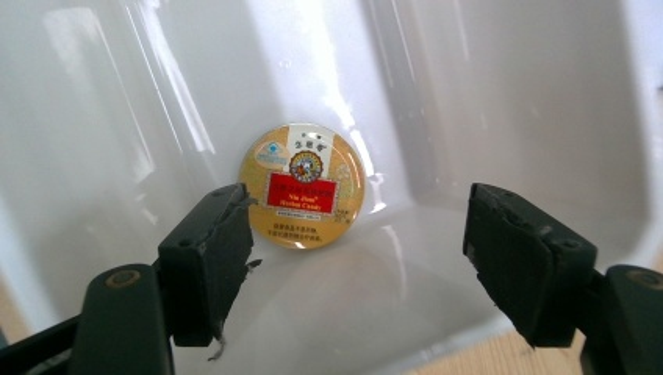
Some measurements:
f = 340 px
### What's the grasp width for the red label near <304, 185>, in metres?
~0.016 metres

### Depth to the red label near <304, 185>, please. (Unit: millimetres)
~186 millimetres

